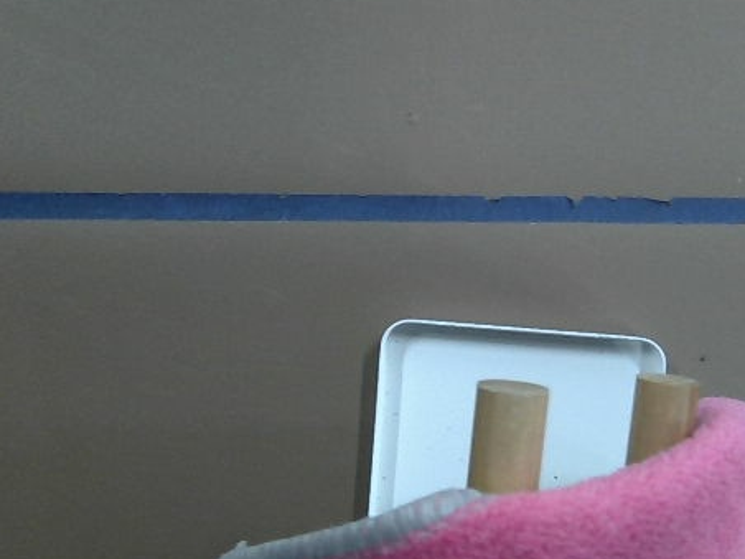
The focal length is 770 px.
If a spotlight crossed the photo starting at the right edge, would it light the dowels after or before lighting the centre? Before.
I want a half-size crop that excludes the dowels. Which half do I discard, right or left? Right.
